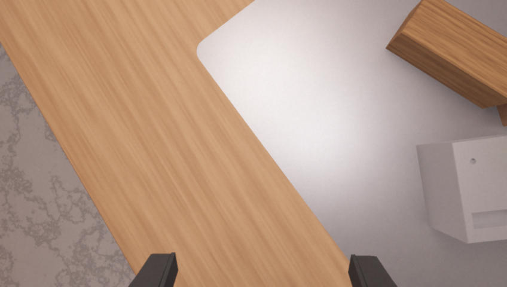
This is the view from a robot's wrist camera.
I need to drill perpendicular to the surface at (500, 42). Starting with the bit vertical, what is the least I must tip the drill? ~0 degrees
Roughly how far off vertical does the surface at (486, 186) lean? ~90 degrees
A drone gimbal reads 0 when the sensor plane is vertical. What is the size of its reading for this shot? ~85 degrees
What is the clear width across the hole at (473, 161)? ~0.4 cm
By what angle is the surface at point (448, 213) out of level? ~90 degrees
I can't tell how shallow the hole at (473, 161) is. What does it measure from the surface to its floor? ~0.3 cm
